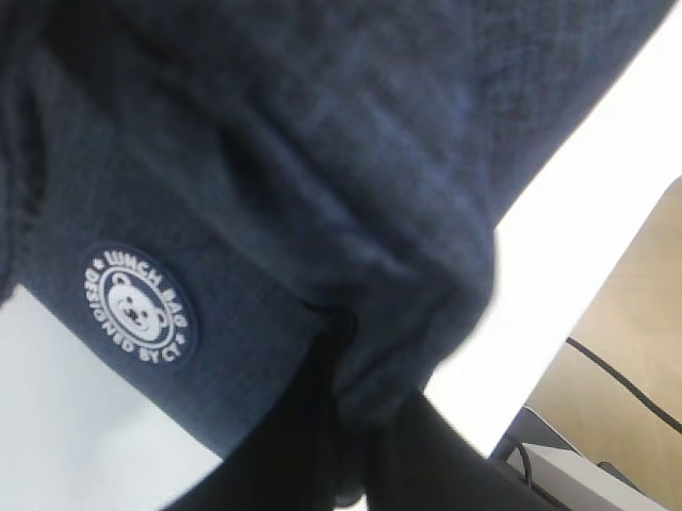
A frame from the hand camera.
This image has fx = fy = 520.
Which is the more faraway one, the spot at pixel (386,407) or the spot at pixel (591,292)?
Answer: The spot at pixel (591,292)
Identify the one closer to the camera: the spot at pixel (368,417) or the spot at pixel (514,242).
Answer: The spot at pixel (368,417)
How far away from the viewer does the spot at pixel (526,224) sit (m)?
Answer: 0.242 meters
